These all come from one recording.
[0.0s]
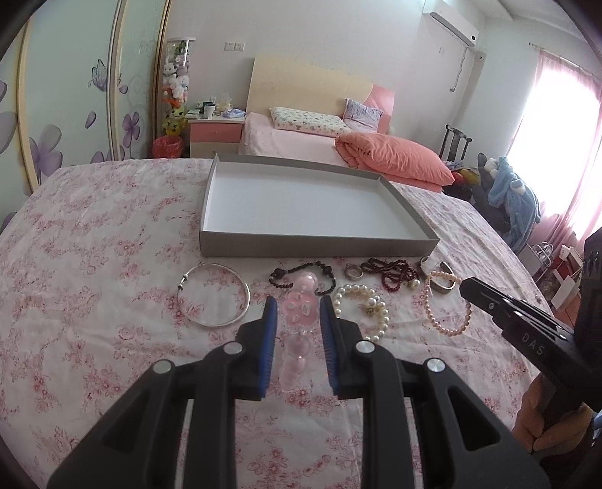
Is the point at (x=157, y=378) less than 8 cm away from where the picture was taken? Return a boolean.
True

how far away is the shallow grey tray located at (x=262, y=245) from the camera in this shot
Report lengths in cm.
Around 23.9 cm

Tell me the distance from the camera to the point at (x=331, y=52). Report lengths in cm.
Around 164.9 cm

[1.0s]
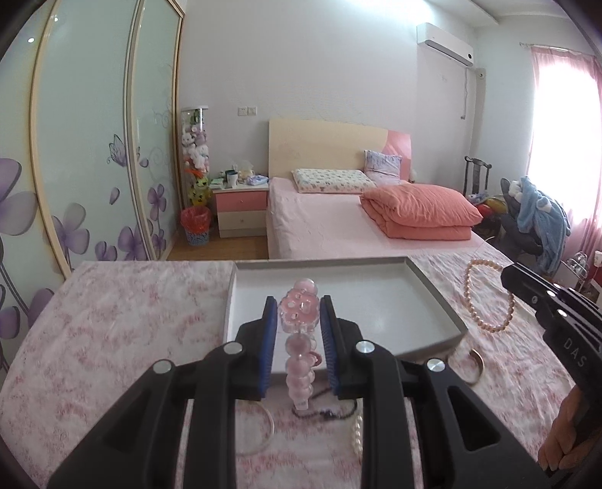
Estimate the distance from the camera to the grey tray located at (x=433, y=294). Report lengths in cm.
Around 34.3 cm

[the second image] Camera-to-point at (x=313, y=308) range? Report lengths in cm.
Around 12.2 cm

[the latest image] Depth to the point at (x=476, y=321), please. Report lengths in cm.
Around 30.8 cm

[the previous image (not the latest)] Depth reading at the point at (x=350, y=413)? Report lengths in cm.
Around 14.7 cm

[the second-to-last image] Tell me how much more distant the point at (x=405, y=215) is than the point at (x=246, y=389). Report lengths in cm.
Around 32.5 cm

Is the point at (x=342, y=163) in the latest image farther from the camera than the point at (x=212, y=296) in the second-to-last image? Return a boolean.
True

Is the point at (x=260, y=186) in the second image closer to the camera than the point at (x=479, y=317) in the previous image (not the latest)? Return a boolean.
False

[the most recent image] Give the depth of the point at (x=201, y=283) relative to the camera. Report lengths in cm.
Around 37.7 cm

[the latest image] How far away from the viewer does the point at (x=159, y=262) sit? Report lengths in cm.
Around 42.1 cm

